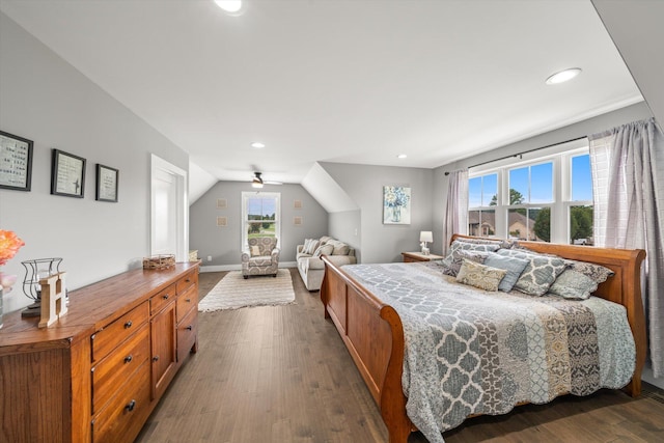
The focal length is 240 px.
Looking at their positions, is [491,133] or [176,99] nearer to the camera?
[176,99]

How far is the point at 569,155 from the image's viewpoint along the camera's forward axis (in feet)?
8.63

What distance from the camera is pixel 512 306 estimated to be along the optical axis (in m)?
1.77

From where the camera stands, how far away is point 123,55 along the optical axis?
149 centimetres

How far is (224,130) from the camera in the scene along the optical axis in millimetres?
2764

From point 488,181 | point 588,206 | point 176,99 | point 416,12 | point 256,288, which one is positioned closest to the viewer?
point 416,12

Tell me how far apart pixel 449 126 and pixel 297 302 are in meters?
3.32

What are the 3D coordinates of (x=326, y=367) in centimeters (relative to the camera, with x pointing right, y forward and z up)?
(-5, 223, -138)

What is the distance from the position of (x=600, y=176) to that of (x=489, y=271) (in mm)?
1362

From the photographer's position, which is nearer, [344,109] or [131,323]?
[131,323]

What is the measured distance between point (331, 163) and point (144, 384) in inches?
144

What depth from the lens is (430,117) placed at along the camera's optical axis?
2436 mm

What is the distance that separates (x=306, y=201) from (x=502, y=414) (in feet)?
19.2

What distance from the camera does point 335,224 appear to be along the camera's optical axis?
6.25m

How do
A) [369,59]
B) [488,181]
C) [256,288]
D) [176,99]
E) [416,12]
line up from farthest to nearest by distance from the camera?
[256,288], [488,181], [176,99], [369,59], [416,12]

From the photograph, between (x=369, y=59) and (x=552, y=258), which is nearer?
(x=369, y=59)

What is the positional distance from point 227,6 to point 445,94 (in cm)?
167

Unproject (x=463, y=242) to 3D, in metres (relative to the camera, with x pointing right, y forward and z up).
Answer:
(1.82, 3.30, -0.29)

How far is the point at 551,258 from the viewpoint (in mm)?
2215

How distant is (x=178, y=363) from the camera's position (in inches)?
80.7

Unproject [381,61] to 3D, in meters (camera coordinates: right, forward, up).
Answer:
(0.32, 1.56, 1.05)

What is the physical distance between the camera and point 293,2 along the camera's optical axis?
3.72 ft

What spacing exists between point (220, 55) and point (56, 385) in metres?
1.82
